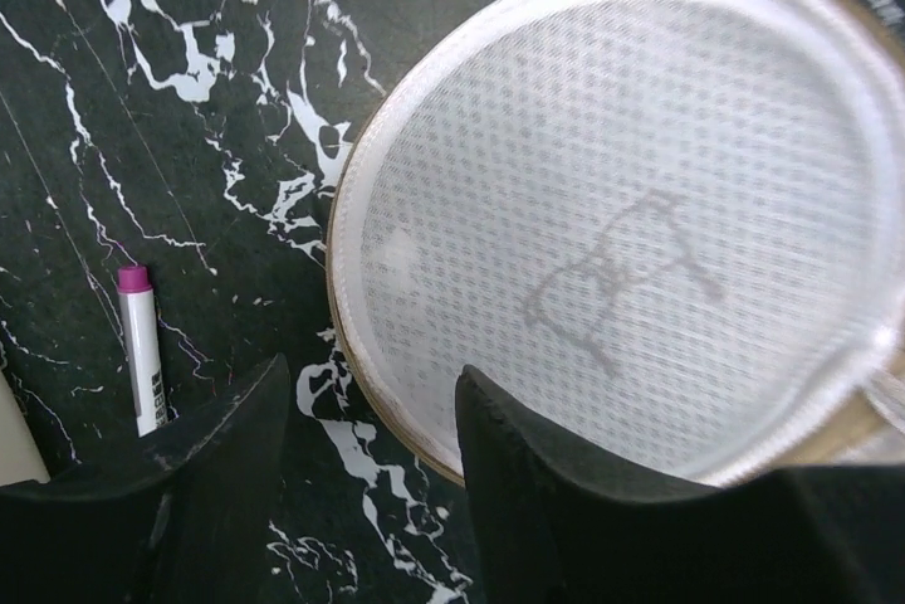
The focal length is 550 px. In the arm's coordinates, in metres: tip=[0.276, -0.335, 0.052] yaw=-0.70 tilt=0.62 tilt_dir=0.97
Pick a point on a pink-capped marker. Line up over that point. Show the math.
Pink-capped marker: pixel (136, 288)
Where the gripper would land: (377, 342)
Offset right in the image: about -0.079 m
Offset up in the image: about 0.017 m
Image right, in the arm's axes = (cos(yaw), sin(yaw)) = (cos(-0.70), sin(-0.70)) = (0.765, -0.644)
Image up, in the arm's axes = (-sin(yaw), cos(yaw)) = (0.644, 0.765)
Move = offset right * image right + offset up * image up = -0.079 * (0.765, -0.644) + 0.017 * (0.644, 0.765) = (-0.049, 0.064) m
Goal = tip + move = (0.276, -0.335) + (-0.049, 0.064) = (0.227, -0.271) m
Distance to move = sqrt((-0.049)^2 + 0.064^2) = 0.081 m
Lined up before the move (within 0.02 m)? 0.081 >= 0.02, so no
